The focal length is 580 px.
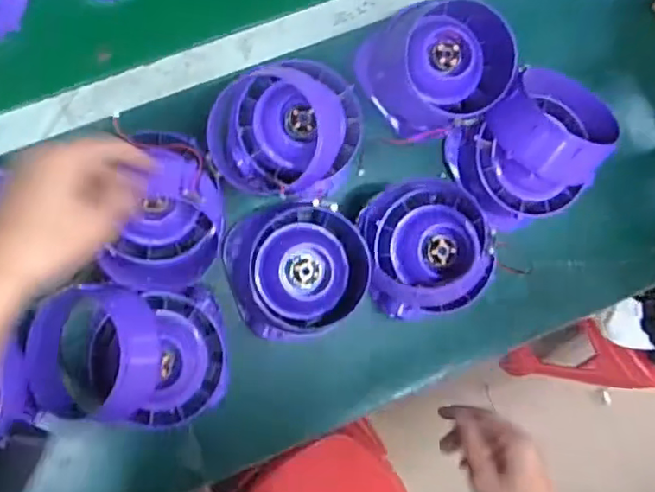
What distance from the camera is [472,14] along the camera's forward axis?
617 mm

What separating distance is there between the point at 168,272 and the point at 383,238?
8.71 inches

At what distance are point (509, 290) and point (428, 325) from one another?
4.40 inches

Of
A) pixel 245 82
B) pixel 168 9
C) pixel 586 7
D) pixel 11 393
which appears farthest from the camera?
pixel 168 9

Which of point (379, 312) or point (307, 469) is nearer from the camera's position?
point (379, 312)

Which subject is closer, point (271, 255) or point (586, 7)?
point (271, 255)

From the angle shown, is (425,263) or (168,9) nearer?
(425,263)

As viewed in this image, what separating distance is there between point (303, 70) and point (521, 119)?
223 mm

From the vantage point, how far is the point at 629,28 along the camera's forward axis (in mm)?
753

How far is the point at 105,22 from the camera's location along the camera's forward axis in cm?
89.5

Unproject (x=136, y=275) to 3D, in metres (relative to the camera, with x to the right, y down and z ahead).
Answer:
(-0.187, 0.029, 0.555)

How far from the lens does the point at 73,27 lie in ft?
2.896

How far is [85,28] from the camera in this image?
88.7 centimetres

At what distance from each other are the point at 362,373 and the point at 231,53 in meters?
0.375

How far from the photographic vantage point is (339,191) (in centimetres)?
63.8

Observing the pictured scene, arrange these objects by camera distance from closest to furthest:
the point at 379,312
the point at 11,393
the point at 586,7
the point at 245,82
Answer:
1. the point at 11,393
2. the point at 245,82
3. the point at 379,312
4. the point at 586,7

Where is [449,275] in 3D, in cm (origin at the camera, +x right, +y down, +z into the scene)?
(11.9, 2.8, 60.2)

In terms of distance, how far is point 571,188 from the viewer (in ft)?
2.135

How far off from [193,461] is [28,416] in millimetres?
179

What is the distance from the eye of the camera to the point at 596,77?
2.598 ft

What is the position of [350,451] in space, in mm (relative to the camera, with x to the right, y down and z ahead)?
(33, 332, 978)

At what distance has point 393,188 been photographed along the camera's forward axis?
2.010 ft

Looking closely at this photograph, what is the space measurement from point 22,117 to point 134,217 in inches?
6.88
